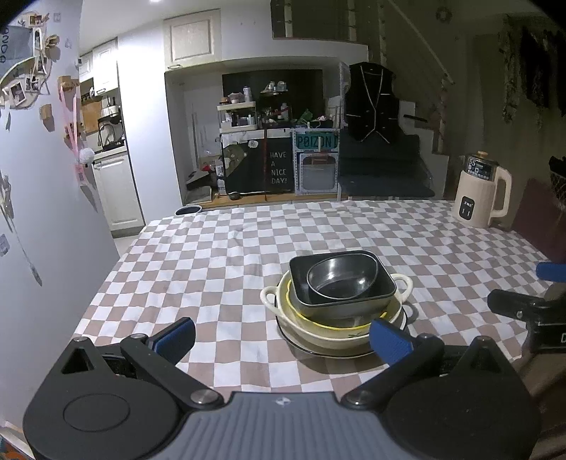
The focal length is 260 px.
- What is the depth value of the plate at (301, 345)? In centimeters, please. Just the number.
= 34
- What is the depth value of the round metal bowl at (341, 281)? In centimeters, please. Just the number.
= 39
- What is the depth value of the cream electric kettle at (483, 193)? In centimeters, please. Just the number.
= 61
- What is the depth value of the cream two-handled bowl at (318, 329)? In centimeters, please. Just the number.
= 32
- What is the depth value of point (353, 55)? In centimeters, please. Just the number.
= 162
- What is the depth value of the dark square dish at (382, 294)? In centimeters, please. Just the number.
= 33
